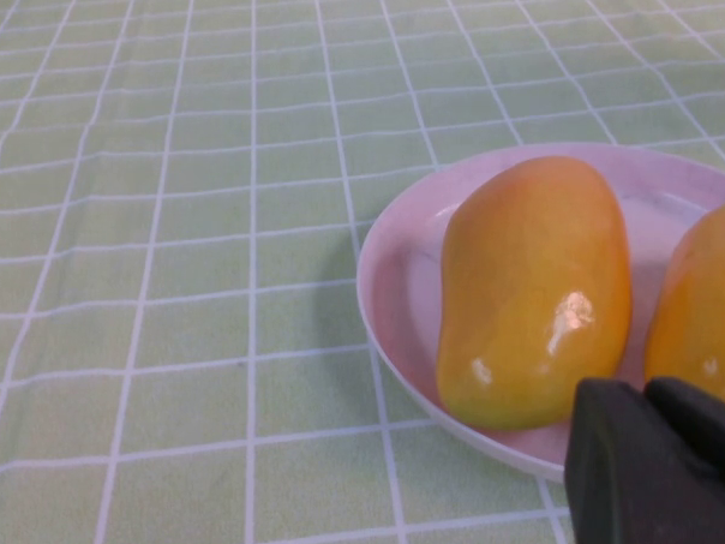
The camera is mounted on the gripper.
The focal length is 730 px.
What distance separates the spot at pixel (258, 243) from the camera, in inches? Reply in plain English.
The distance between the lens and the spot at pixel (258, 243) is 13.6 inches.
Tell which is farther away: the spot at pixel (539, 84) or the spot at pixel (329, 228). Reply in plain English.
Of the pair the spot at pixel (539, 84) and the spot at pixel (329, 228), the one farther out is the spot at pixel (539, 84).
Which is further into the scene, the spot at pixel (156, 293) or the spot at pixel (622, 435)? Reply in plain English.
As for the spot at pixel (156, 293) and the spot at pixel (622, 435), the farther away is the spot at pixel (156, 293).
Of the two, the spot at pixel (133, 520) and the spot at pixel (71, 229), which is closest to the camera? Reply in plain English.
Between the spot at pixel (133, 520) and the spot at pixel (71, 229), the one that comes first in depth is the spot at pixel (133, 520).
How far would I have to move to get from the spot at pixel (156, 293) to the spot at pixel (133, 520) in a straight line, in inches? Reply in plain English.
The segment joining the spot at pixel (156, 293) and the spot at pixel (133, 520) has a length of 4.4 inches.
